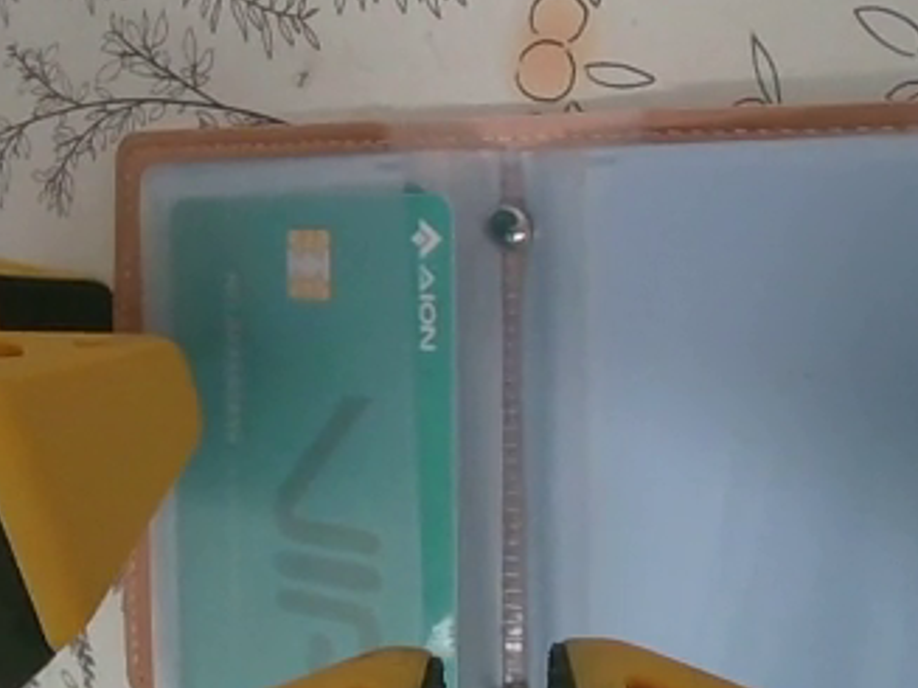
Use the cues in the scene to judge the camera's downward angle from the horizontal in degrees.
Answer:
60°.
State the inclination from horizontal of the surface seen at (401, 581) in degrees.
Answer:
2°.
